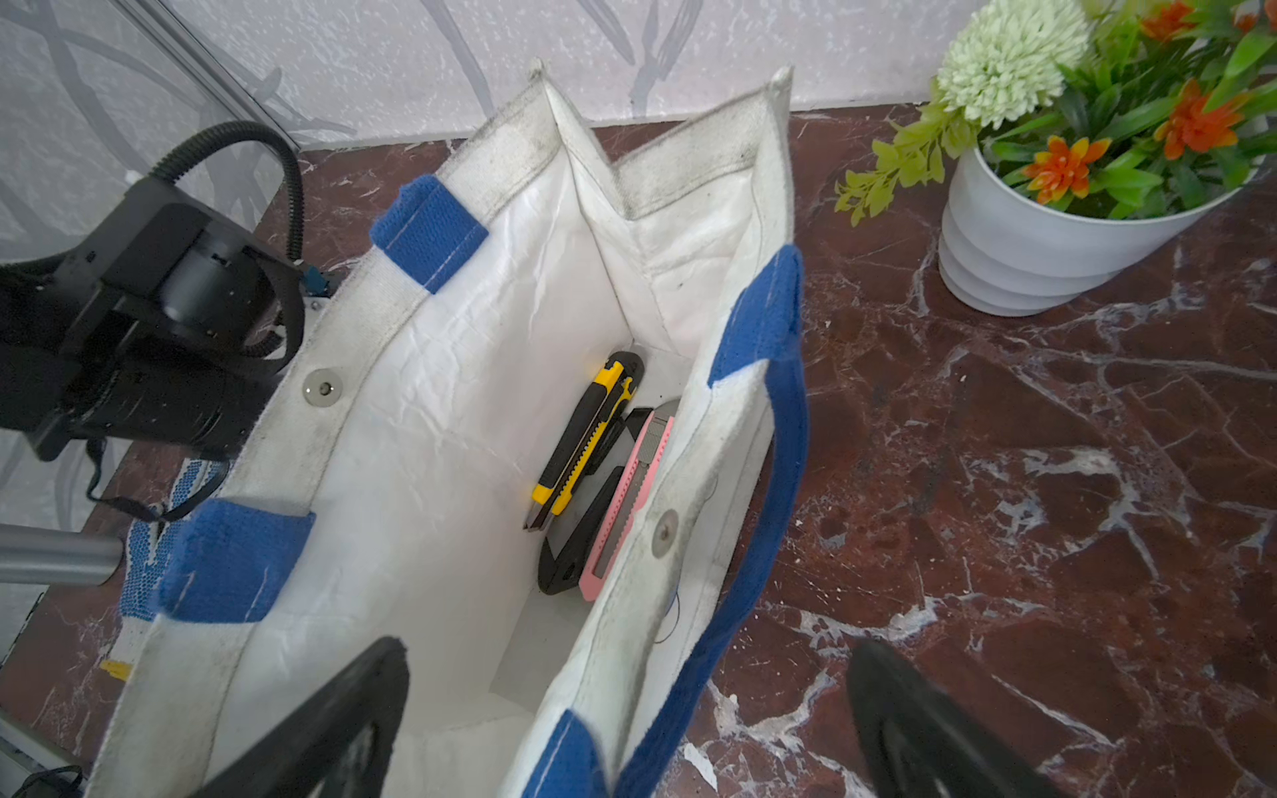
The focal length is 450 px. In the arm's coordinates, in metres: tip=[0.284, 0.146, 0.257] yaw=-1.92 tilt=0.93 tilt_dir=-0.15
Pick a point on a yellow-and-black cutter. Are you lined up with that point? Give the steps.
Yellow-and-black cutter: pixel (600, 405)
Going straight down, the gripper lands at: (648, 654)
Offset right in the picture ≈ -0.076 m
Offset up in the picture ≈ 0.158 m
Picture right, in the arm's axes = (cos(yaw), sin(yaw)) = (cos(-1.92), sin(-1.92)) = (-0.342, -0.940)
Picture up, in the arm's axes = (-sin(yaw), cos(yaw)) = (0.940, -0.342)
Move = offset right × picture right + offset up × picture up = -0.076 × (-0.342, -0.940) + 0.158 × (0.940, -0.342) = (0.175, 0.017) m
Target = tip + move = (0.284, 0.146) + (0.175, 0.017) = (0.459, 0.163) m
Distance to move = √(0.175² + 0.017²) = 0.176 m
Lined up (within 0.02 m)? 0.176 ≥ 0.02, so no
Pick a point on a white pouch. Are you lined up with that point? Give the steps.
White pouch: pixel (543, 259)
Going straight down, the gripper lands at: (648, 654)
Offset right in the picture ≈ -0.066 m
Offset up in the picture ≈ 0.177 m
Picture right, in the arm's axes = (cos(yaw), sin(yaw)) = (cos(-1.92), sin(-1.92)) = (-0.342, -0.940)
Picture up, in the arm's axes = (-sin(yaw), cos(yaw)) = (0.940, -0.342)
Move = offset right × picture right + offset up × picture up = -0.066 × (-0.342, -0.940) + 0.177 × (0.940, -0.342) = (0.189, 0.002) m
Target = tip + move = (0.284, 0.146) + (0.189, 0.002) = (0.473, 0.148) m
Distance to move = √(0.189² + 0.002²) = 0.189 m
Lined up (within 0.02 m)? 0.189 ≥ 0.02, so no
